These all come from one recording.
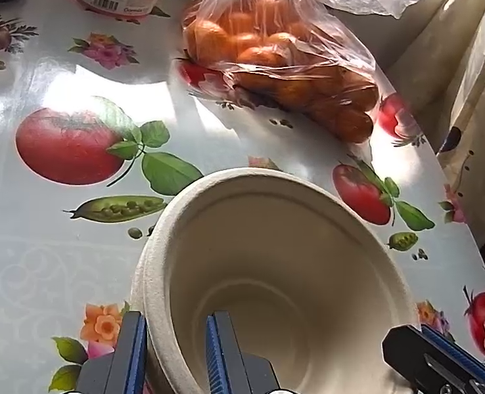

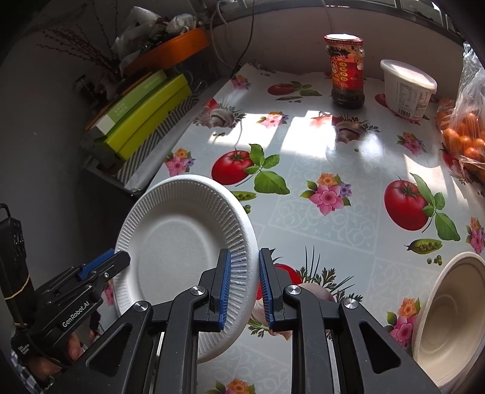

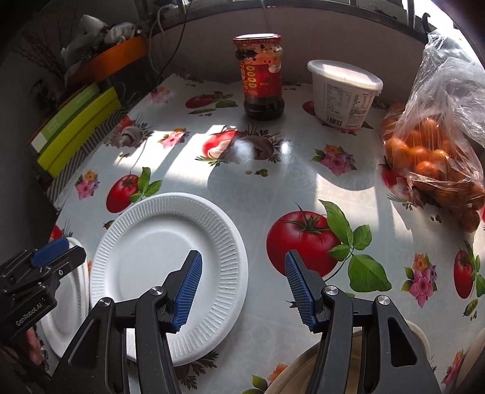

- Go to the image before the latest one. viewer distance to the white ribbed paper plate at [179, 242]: 6 inches.
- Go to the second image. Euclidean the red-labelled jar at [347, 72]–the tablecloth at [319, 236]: 10 inches.
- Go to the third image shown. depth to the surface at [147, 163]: 10 inches.
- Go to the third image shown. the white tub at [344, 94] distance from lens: 7 inches.
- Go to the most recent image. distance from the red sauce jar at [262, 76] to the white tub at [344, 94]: 4 inches.
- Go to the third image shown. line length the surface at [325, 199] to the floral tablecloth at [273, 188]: 2 inches.
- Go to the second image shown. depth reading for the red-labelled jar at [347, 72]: 8 inches.
